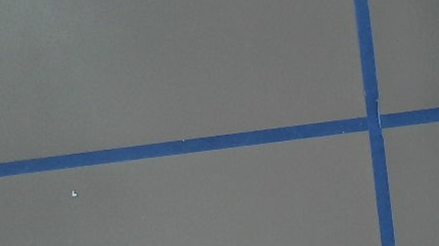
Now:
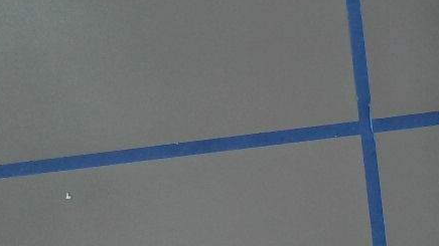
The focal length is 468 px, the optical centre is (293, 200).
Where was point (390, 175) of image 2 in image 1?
[398, 171]
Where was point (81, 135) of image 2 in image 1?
[87, 132]
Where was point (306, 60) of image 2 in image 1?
[313, 56]
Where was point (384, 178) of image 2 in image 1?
[392, 174]
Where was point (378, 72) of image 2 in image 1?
[385, 68]
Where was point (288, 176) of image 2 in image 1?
[295, 172]
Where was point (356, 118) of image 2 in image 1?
[364, 114]
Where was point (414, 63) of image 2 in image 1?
[422, 58]
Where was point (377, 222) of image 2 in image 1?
[385, 219]
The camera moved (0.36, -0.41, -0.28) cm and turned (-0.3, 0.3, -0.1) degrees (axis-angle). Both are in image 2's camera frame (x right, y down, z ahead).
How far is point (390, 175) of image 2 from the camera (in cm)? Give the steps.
Match in image 1: (398, 171)
Lens distortion: small
With the camera's turn undone = (398, 171) rotated by (0.3, -0.3, 0.1) degrees = (396, 169)
Parallax in x = 396 - 390 = 6 px, too small to triangulate
Depth ≈ 33.8 cm
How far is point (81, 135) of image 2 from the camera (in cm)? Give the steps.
Match in image 1: (87, 132)
Lens distortion: small
With the camera's turn undone = (87, 132) rotated by (0.3, -0.3, 0.1) degrees = (84, 129)
Parallax in y = 129 - 135 = -6 px, too small to triangulate
Depth ≈ 34.3 cm
